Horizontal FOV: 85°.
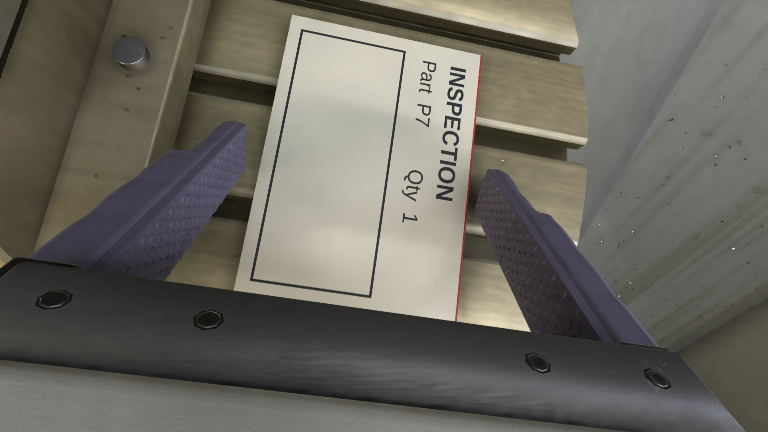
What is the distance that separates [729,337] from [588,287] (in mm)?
847

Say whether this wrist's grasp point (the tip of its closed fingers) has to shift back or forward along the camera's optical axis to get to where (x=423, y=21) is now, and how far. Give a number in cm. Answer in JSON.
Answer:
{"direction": "forward", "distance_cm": 4.6}

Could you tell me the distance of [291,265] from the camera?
197 mm

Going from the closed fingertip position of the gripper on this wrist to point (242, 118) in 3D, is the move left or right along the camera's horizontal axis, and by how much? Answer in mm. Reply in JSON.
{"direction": "left", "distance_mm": 65}

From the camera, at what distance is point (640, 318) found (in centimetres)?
76.3

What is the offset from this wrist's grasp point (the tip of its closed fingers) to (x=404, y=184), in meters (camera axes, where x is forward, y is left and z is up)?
(0.006, -0.019, -0.007)

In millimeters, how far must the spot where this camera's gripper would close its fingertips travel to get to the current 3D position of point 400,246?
42

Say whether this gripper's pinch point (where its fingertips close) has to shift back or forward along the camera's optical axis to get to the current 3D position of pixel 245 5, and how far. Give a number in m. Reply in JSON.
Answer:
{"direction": "forward", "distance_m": 0.022}

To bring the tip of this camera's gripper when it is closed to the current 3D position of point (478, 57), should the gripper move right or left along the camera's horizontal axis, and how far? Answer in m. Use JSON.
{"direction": "right", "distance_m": 0.061}

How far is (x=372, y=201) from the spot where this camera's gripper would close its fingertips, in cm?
1.6

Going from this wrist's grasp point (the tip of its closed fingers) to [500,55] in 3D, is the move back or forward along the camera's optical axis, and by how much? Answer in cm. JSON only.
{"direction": "forward", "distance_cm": 3.9}

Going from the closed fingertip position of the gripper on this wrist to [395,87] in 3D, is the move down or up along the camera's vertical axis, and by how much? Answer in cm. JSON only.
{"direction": "up", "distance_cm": 4.5}

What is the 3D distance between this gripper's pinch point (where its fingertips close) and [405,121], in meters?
0.035

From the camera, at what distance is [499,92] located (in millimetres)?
241

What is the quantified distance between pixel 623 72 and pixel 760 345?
2.035 ft

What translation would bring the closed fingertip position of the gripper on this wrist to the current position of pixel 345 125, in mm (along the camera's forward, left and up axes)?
(8, 11, 23)

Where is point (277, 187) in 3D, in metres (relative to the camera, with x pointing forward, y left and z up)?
(0.203, 0.052, 0.014)

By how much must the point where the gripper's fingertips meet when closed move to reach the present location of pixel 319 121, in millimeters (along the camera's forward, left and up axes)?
(6, 24, 25)

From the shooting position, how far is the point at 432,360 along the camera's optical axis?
0.072 metres

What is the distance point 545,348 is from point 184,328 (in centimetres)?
6.5
